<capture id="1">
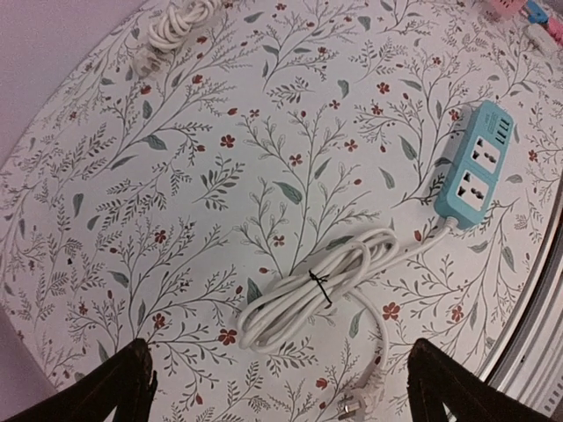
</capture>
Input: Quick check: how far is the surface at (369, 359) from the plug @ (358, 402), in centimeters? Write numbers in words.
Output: Five centimetres
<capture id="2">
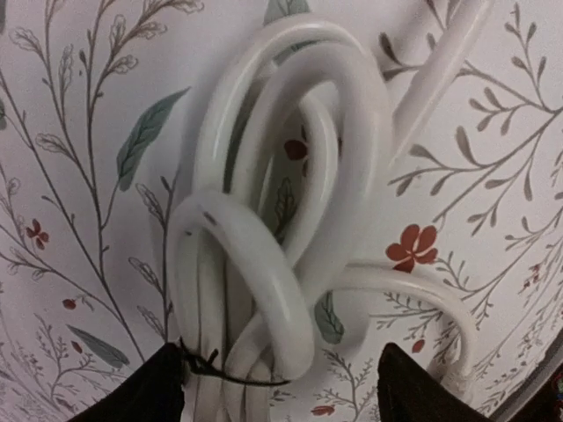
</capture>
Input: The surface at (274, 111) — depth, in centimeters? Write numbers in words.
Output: Six centimetres
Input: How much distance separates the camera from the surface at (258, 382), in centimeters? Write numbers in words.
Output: Nine centimetres
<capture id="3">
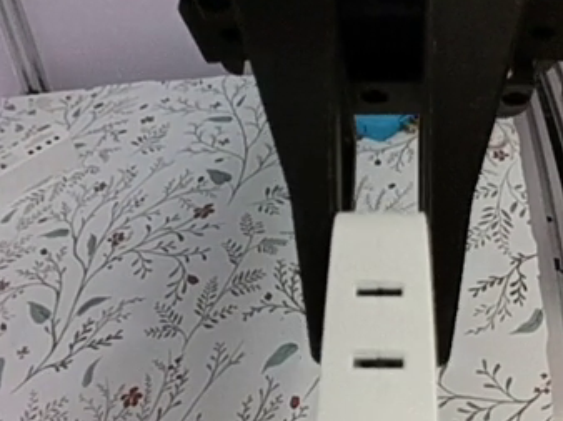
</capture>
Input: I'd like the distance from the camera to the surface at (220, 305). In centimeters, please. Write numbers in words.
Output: Thirty-seven centimetres
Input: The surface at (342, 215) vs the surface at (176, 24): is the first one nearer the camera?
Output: Yep
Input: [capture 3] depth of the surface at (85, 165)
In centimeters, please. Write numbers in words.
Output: Fifty-six centimetres
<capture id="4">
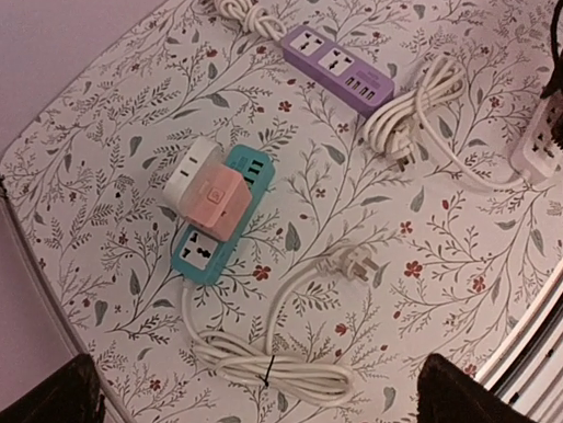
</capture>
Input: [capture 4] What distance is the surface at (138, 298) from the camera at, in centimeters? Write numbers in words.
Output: Forty-one centimetres
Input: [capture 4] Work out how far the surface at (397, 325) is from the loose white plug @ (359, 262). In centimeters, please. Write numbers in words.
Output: Eight centimetres
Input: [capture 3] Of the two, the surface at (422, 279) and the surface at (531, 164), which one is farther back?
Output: The surface at (531, 164)
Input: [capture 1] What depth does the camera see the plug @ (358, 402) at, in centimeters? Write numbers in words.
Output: Twenty-four centimetres
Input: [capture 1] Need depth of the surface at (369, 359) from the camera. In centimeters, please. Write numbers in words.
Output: Twenty-six centimetres
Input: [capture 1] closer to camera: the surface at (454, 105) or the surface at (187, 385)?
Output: The surface at (187, 385)
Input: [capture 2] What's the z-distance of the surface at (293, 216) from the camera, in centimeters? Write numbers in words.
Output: Eight centimetres
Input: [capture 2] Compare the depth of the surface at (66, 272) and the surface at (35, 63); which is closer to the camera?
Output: The surface at (35, 63)
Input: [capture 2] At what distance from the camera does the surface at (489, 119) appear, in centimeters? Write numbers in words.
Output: Seven centimetres
